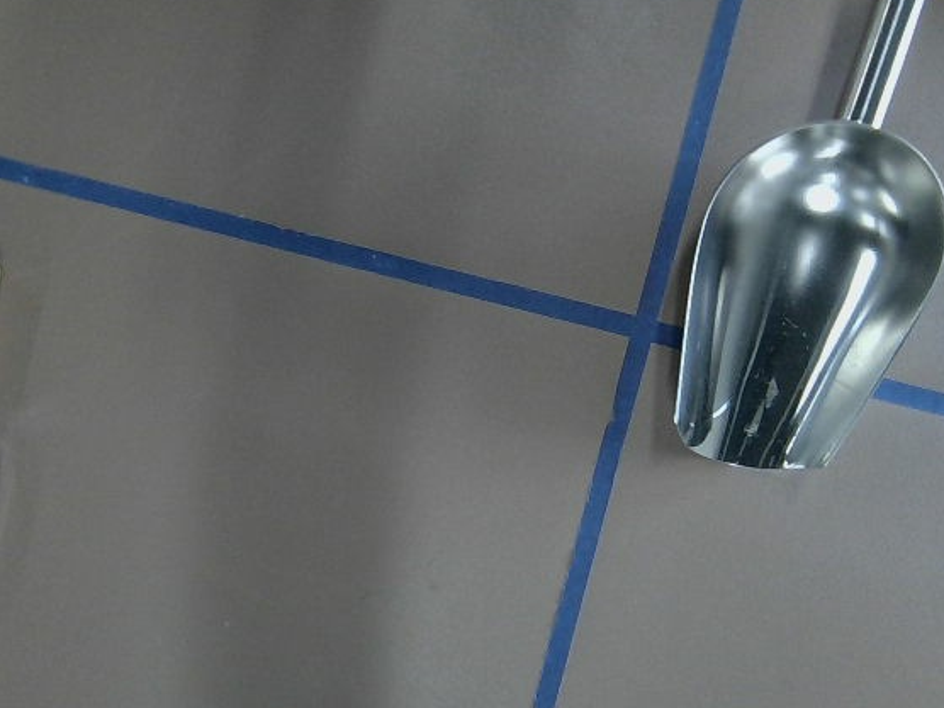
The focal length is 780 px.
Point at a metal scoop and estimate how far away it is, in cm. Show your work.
Pixel: (809, 299)
Endpoints: (730, 172), (936, 276)
Size in pixels = √((936 - 730)² + (276 - 172)²) = 231 px
Physical size ≈ 9.1 cm
Distance from the camera = focal length × physical size / size in pixels = 780 × 9.1 / 231 = 30.7 cm
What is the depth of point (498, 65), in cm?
34.8
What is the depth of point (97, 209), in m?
0.354
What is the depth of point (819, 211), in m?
0.315
